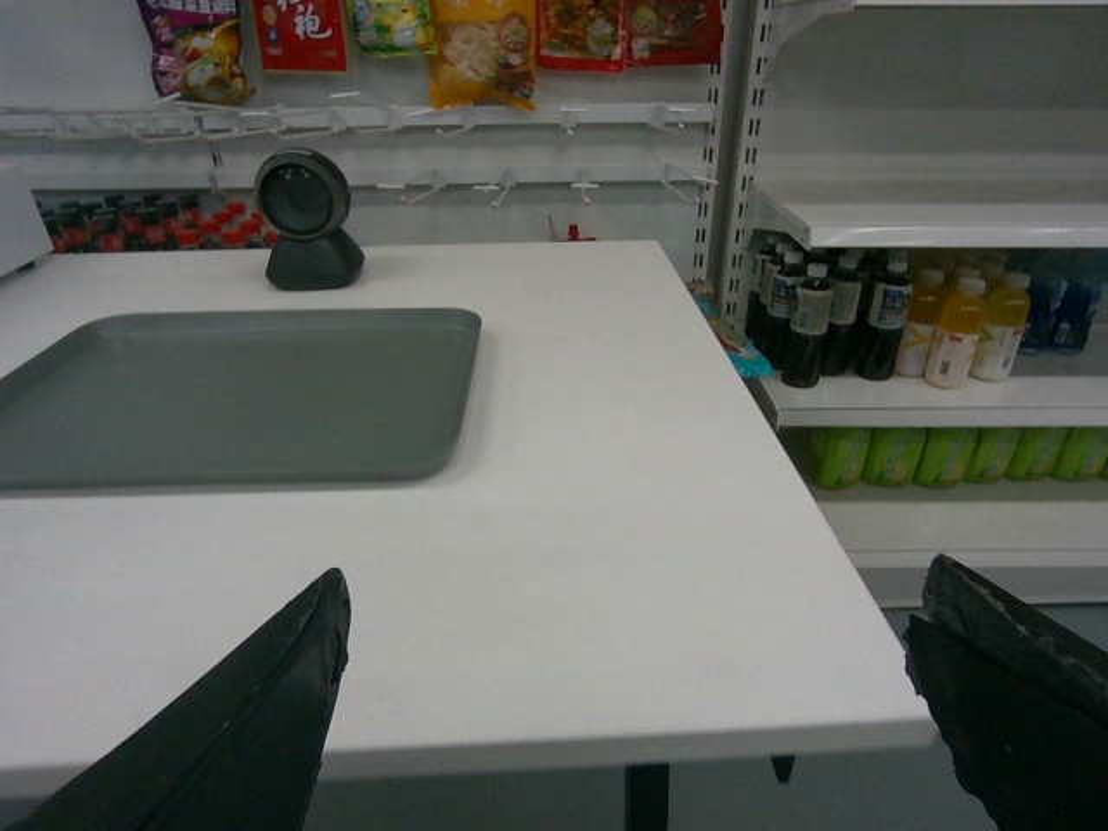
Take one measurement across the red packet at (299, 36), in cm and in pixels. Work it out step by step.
Physical span ≈ 14.0 cm
Opposite edges: (258, 36), (343, 36)
Span in pixels = 343 − 258 = 85 px
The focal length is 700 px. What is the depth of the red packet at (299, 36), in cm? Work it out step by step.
Distance = focal length × physical span ÷ span in pixels = 700 × 14.0 ÷ 85 = 115.3 cm
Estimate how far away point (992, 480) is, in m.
1.38
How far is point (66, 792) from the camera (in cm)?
6.2
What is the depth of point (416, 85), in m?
1.18
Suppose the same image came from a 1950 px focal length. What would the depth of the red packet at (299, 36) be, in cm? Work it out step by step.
Distance = focal length × physical span ÷ span in pixels = 1950 × 14.0 ÷ 85 = 321.2 cm
